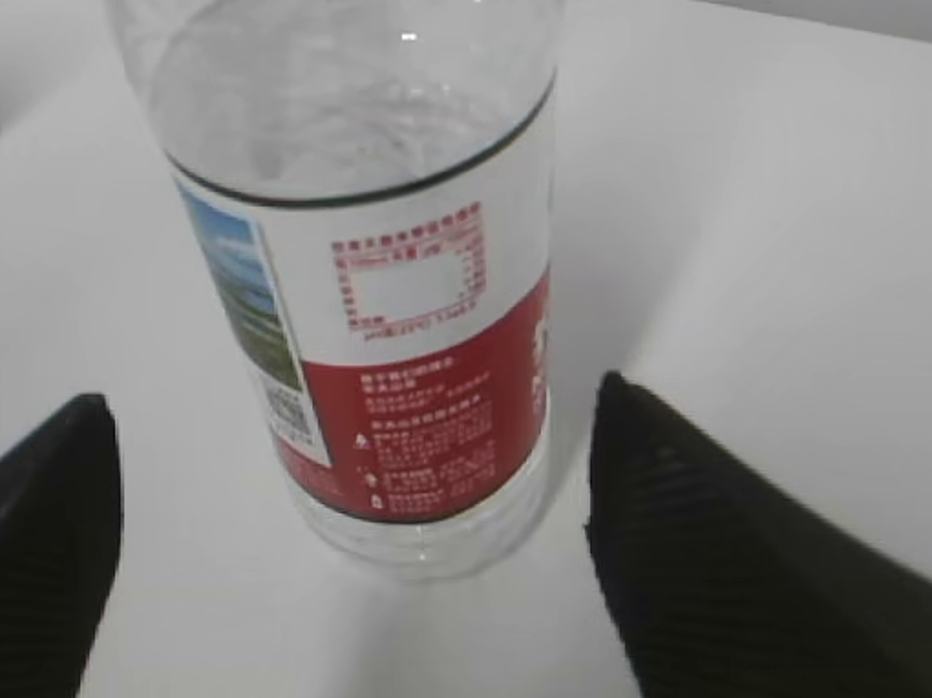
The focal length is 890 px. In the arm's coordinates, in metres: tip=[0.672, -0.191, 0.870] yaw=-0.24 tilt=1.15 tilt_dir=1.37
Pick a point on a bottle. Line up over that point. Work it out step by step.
Bottle: pixel (359, 254)
Spot straight below the gripper: (383, 677)
Error right in the picture ≈ 0.001 m
Error up in the picture ≈ 0.024 m
Picture right, in the arm's axes = (cos(yaw), sin(yaw)) = (cos(-0.24), sin(-0.24)) = (0.971, -0.238)
Picture up, in the arm's axes = (-sin(yaw), cos(yaw)) = (0.238, 0.971)
Move = error right × picture right + error up × picture up = 0.001 × (0.971, -0.238) + 0.024 × (0.238, 0.971) = (0.007, 0.023) m
New position = tip + move = (0.672, -0.191) + (0.007, 0.023) = (0.679, -0.168) m
Length of the move = √(0.007² + 0.023²) = 0.024 m
Lined up before the move (within 0.02 m)? 0.024 ≥ 0.02, so no
